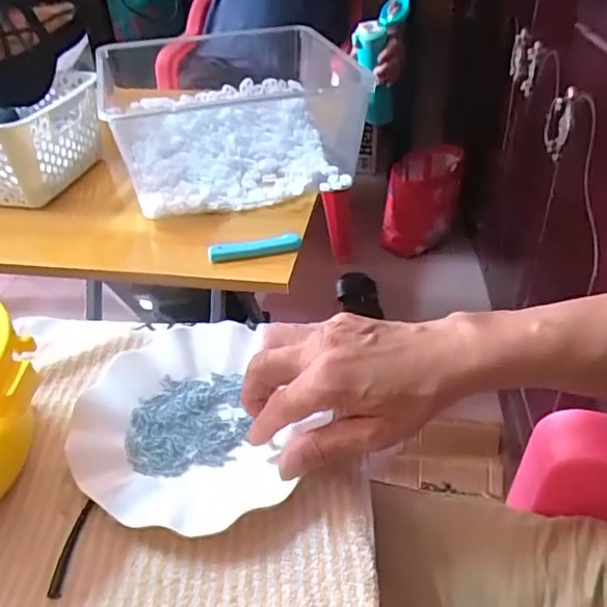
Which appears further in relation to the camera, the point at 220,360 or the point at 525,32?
the point at 525,32

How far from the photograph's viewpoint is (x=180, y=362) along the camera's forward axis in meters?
0.475

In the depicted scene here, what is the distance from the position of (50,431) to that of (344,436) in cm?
23.5

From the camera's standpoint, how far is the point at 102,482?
380 millimetres

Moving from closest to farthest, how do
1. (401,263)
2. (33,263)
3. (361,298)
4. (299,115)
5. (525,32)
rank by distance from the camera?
(33,263)
(299,115)
(525,32)
(361,298)
(401,263)

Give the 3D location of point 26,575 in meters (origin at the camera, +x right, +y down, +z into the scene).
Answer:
(-0.166, 0.163, 0.350)

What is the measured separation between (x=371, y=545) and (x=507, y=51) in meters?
1.079

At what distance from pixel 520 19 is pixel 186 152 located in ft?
2.325

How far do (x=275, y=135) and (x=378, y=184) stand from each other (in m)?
0.773

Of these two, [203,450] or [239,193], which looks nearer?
[203,450]

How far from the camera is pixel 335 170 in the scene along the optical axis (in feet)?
2.440

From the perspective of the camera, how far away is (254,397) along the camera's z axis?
0.387m

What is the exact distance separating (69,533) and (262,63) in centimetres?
122.1

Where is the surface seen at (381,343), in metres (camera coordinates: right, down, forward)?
(0.049, 0.025, 0.365)

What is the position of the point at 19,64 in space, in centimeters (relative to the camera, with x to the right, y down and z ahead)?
(-38.7, -32.5, 79.3)

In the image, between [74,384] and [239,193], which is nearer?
[74,384]

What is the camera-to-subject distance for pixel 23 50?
777 millimetres

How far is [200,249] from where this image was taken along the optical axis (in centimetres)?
64.8

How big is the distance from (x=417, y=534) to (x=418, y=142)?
46.90 inches

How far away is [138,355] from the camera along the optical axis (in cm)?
47.6

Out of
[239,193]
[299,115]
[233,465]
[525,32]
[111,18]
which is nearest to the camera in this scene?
[233,465]

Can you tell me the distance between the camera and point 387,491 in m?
0.460

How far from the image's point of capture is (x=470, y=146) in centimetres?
142.6
